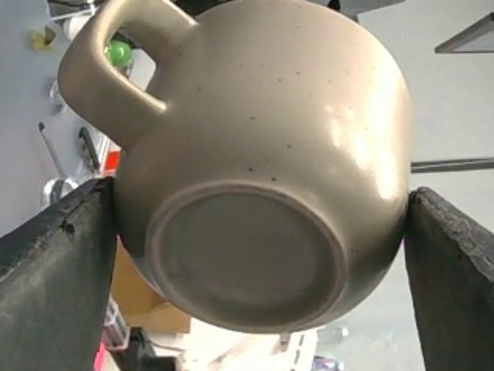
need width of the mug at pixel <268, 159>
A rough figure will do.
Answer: 6 cm.
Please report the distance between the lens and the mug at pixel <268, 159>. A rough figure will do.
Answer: 12 cm.
